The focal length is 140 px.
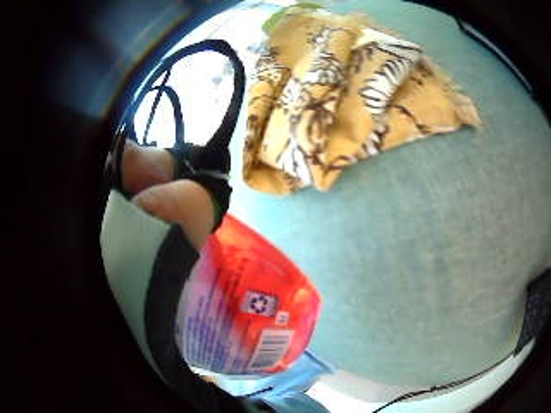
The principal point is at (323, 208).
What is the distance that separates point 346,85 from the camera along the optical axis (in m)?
0.065

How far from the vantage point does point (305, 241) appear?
0.139 m

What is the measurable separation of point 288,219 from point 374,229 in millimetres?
92

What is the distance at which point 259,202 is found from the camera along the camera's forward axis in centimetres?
18.9

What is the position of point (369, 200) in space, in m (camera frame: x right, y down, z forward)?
(0.033, -0.006, 0.097)

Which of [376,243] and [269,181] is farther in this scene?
[269,181]

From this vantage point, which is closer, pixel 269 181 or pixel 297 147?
pixel 297 147

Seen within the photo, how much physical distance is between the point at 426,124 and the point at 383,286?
11.9 cm

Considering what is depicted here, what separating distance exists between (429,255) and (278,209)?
155 mm

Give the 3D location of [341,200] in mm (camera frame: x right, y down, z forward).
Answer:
(15, -6, 110)

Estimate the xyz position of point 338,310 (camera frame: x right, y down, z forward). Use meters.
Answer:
(0.016, 0.108, 0.122)

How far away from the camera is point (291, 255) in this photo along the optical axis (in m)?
0.154

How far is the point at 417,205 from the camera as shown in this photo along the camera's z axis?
7.7cm

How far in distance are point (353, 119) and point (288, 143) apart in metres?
0.044

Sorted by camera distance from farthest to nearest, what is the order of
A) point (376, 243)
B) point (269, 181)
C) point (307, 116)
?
point (269, 181) > point (376, 243) > point (307, 116)

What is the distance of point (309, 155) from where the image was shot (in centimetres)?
8.1

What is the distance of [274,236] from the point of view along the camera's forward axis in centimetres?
17.1

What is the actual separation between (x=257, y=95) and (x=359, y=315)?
0.765 ft

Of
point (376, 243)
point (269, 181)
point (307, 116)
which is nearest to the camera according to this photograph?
point (307, 116)

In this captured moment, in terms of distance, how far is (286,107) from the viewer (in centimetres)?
8.7

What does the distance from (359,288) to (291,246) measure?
0.084 meters

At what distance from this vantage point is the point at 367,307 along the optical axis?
10.3 centimetres
